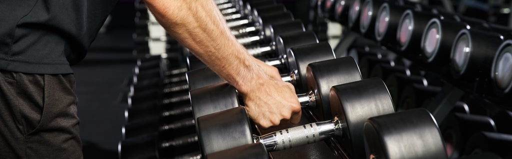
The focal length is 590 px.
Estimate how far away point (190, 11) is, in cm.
87.2
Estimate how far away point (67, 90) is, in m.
0.966
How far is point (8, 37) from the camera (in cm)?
87.5
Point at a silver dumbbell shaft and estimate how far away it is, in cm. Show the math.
Location: (300, 135)
Edge pixels: (255, 141), (343, 126)
Size in the image = √((343 − 255)² + (141 − 126)²) = 89 px
Real size ≈ 13.6 cm
Distance from the camera = focal length × real size / size in the image = 590 × 13.6 / 89 = 90.2 cm
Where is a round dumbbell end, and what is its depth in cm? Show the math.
Location: (224, 130)
Edge pixels: (198, 137), (249, 122)
Size in the image = √((249 − 198)² + (137 − 122)²) = 53 px
Real size ≈ 7.8 cm
Distance from the camera = focal length × real size / size in the image = 590 × 7.8 / 53 = 86.8 cm
